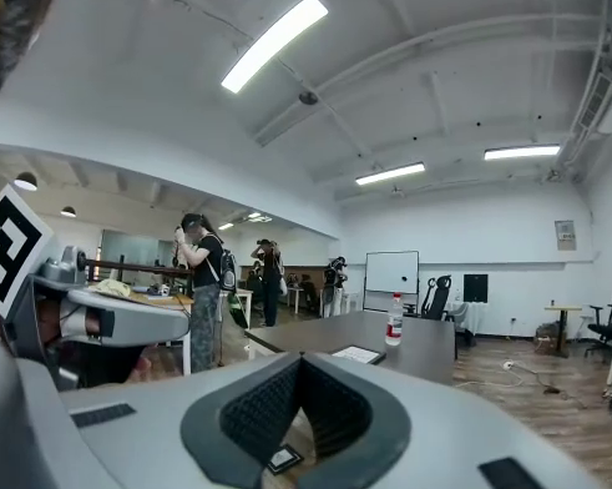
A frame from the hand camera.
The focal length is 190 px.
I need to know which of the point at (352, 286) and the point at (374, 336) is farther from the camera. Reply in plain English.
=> I think the point at (352, 286).
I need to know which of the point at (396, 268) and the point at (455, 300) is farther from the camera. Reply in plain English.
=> I think the point at (396, 268).
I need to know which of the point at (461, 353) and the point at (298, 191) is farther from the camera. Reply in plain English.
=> I think the point at (298, 191).
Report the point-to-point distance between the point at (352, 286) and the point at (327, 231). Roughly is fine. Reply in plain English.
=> Approximately 1.6 m.
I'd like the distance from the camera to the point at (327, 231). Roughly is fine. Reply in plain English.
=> I'd estimate 4.6 m.
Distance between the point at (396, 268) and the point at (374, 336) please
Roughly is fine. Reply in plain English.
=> 3.5 m
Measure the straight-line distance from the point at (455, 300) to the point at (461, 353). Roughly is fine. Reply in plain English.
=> I get 1.2 m.
